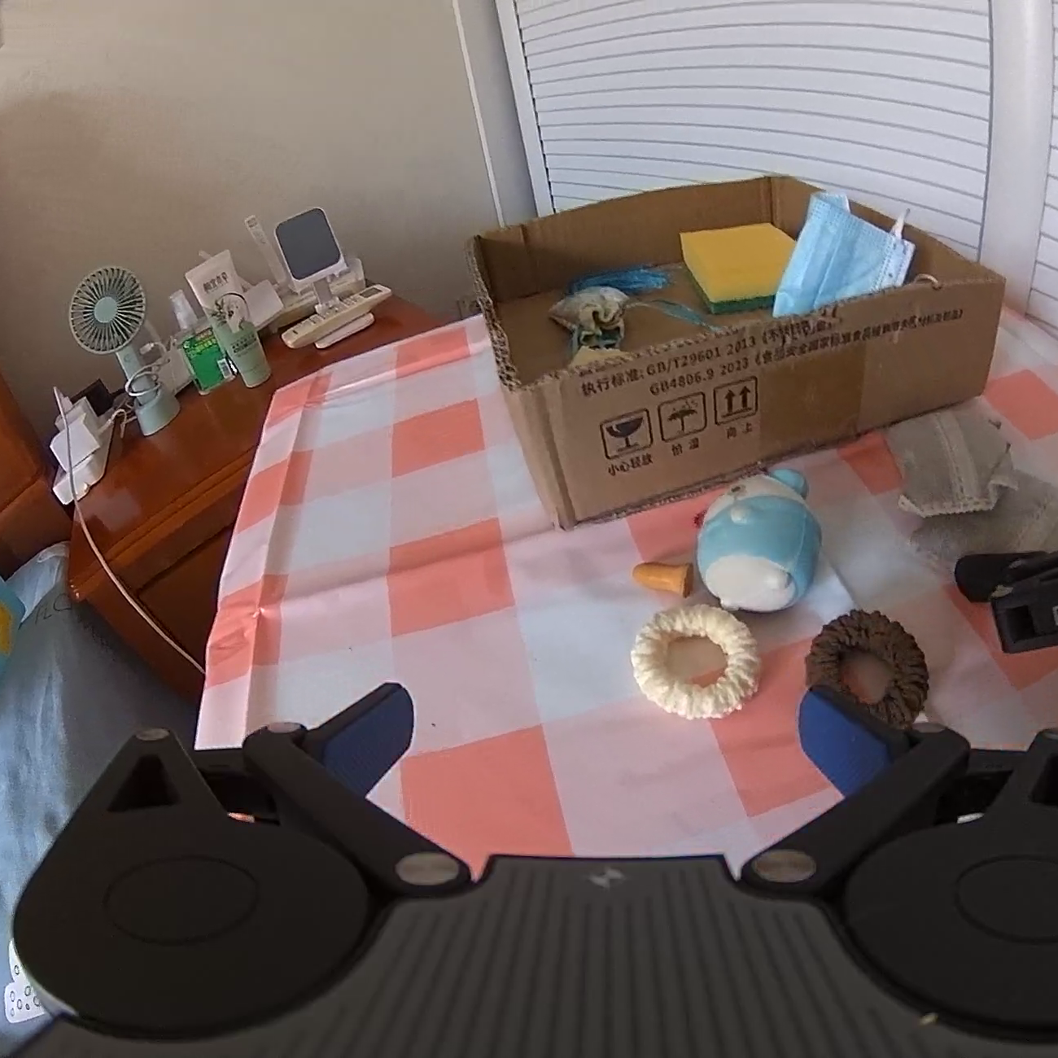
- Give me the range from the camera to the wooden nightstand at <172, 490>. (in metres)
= 0.456
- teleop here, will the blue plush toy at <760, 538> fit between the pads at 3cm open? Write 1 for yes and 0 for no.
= 0
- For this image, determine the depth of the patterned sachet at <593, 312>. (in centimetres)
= 31.8
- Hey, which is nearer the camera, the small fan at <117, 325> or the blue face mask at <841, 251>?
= blue face mask
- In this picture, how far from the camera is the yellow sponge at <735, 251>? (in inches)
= 13.7
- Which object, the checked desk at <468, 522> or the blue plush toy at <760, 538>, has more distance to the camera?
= checked desk
